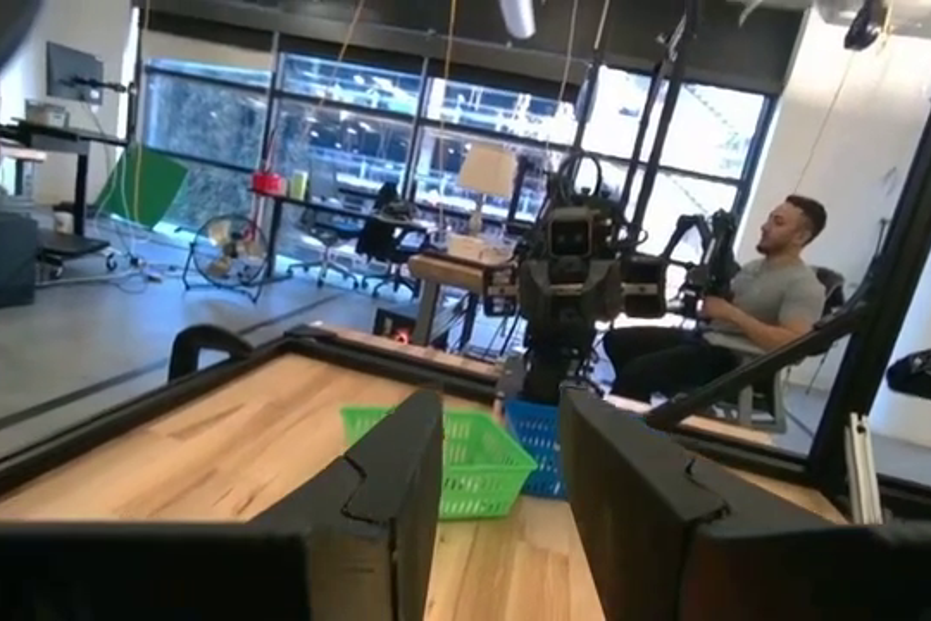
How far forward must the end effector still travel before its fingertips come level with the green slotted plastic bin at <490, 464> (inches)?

11.9 inches in the pointing direction.

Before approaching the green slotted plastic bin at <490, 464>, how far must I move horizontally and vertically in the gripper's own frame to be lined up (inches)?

Move 0.8 inches right and 8.8 inches down.

